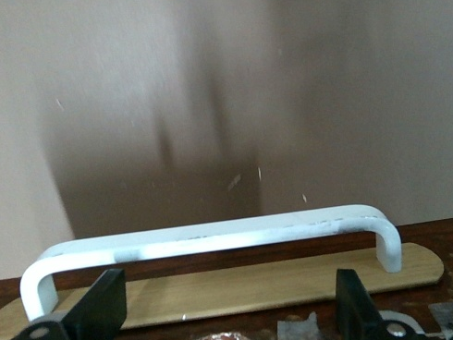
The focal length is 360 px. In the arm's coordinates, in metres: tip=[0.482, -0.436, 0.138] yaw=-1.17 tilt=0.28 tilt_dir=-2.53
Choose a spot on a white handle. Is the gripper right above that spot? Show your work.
White handle: at (214, 242)
Spot straight below the gripper: (231, 157)
Gap right in the picture ≈ -0.008 m
Gap up in the picture ≈ 0.009 m (measured parallel to the ground, though from here the point appears below the landing spot)
Picture right, in the arm's axes = (cos(yaw), sin(yaw)) = (cos(-1.17), sin(-1.17)) = (0.390, -0.921)
Picture up, in the arm's axes = (-sin(yaw), cos(yaw)) = (0.921, 0.390)
Move = gap right × picture right + gap up × picture up = -0.008 × (0.390, -0.921) + 0.009 × (0.921, 0.390) = (0.005, 0.011) m
Goal = tip + move = (0.482, -0.436) + (0.005, 0.011) = (0.487, -0.425) m
Distance to move = √(0.005² + 0.011²) = 0.012 m
Lined up (within 0.02 m)? 0.012 < 0.02, so yes
